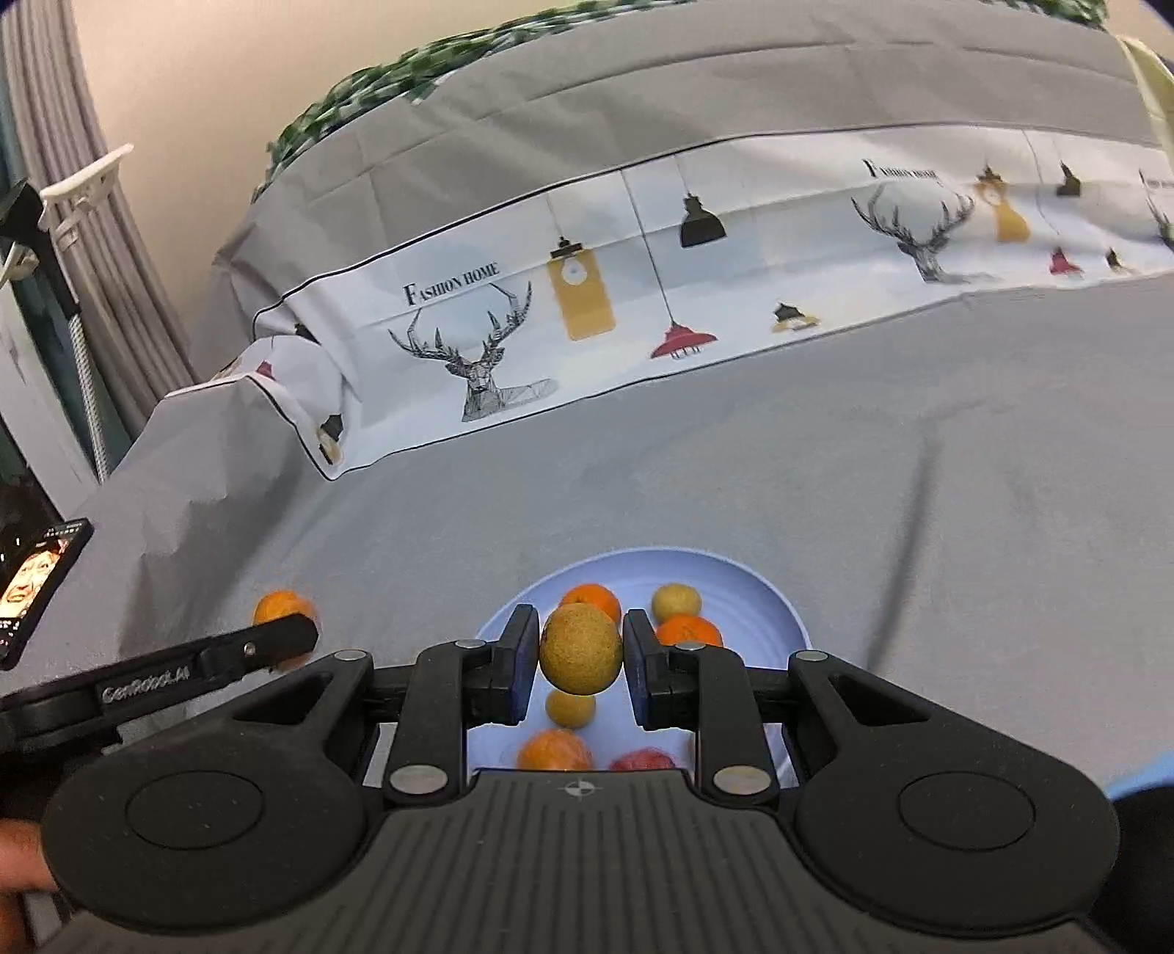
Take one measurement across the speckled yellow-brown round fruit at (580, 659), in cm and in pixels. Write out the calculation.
Actual size ≈ 2.3 cm
Edge pixels: (580, 603), (580, 695)
Apparent size = 695 − 603 = 92 px
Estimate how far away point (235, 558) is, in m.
0.46
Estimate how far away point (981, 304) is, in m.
0.50
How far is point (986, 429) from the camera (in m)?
0.35
